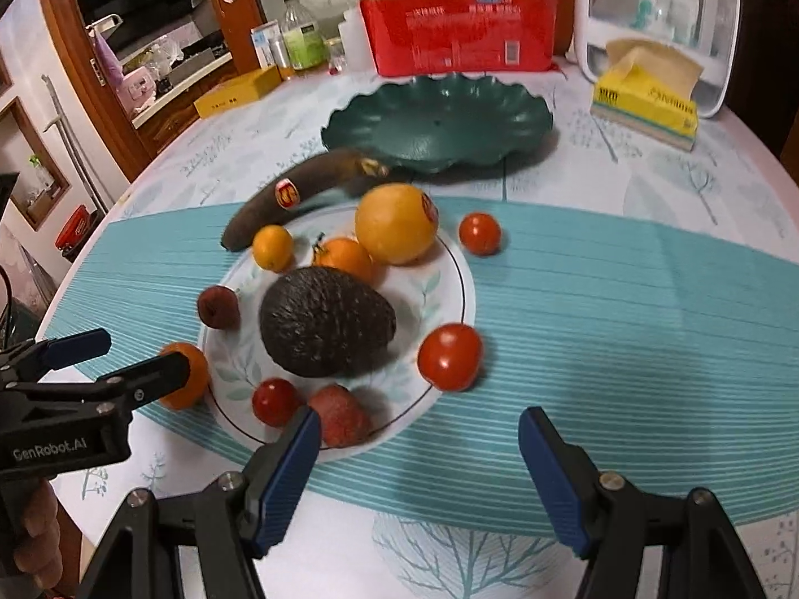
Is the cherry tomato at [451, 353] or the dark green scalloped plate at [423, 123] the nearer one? Going with the cherry tomato.
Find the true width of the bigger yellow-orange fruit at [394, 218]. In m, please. Just about 0.053 m.
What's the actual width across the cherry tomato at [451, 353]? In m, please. Looks like 0.031 m.
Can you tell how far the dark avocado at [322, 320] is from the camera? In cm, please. Somewhere near 15.7 cm.
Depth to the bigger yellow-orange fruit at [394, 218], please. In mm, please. It's roughly 200 mm from the lens.
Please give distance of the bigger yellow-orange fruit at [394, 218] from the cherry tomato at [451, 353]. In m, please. About 0.090 m, straight-line.
